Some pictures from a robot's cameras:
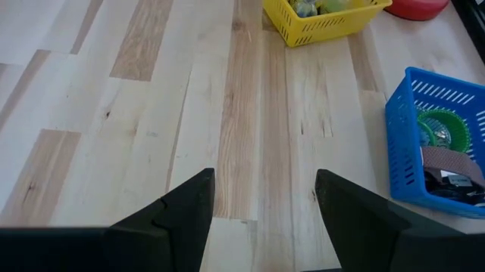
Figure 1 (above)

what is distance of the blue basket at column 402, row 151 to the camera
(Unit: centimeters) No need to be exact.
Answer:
around 25 cm
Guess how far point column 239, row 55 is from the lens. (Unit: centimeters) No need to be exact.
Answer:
around 32 cm
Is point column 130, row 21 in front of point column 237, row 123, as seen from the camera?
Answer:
nope
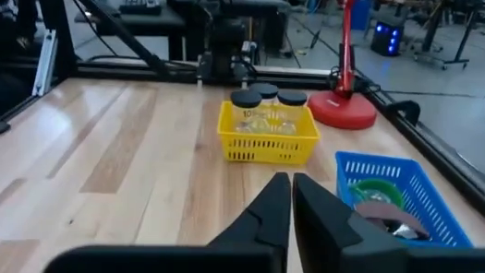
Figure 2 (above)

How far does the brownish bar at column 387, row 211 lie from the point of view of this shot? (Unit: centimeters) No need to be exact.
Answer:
around 31 cm
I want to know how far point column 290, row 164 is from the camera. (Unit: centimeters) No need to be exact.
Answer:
around 47 cm
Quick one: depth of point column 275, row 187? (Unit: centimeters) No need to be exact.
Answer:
around 9 cm
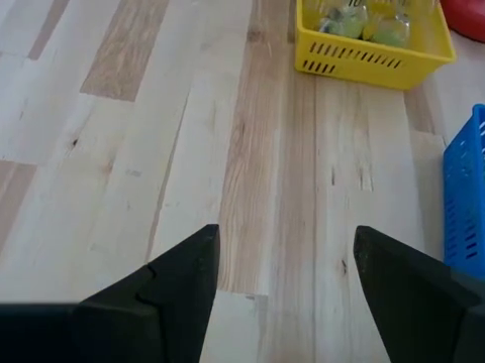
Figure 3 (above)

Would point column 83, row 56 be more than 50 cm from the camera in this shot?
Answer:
nope
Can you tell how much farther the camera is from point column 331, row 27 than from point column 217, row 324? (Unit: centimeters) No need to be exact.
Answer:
around 9 cm
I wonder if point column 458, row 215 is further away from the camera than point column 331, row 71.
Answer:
nope
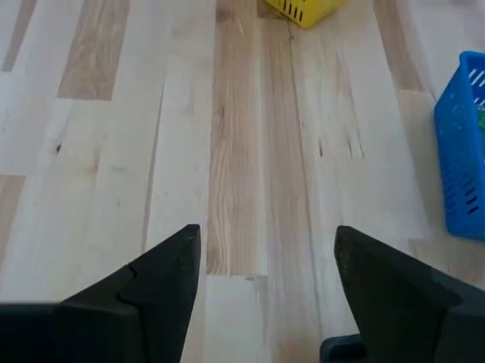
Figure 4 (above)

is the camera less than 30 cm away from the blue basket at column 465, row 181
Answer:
yep
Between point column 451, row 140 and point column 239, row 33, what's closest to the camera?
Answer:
point column 451, row 140
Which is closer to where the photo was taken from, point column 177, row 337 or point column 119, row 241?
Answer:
point column 177, row 337
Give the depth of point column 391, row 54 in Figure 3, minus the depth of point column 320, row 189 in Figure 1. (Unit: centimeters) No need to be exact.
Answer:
20 cm
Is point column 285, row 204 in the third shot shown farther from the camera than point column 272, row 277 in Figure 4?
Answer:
yep
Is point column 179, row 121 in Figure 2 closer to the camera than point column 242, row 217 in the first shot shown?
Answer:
nope
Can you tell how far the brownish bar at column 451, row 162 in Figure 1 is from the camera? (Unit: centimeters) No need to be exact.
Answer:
around 23 cm
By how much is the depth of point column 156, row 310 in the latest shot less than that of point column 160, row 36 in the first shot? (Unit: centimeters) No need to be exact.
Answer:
25 cm
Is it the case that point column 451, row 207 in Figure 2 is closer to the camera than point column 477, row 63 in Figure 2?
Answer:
yep
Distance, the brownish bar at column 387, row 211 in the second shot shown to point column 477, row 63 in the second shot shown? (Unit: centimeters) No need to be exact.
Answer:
around 538 cm
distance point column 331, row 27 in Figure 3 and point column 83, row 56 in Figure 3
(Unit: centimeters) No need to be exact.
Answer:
around 23 cm
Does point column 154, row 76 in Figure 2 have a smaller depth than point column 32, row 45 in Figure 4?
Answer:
nope
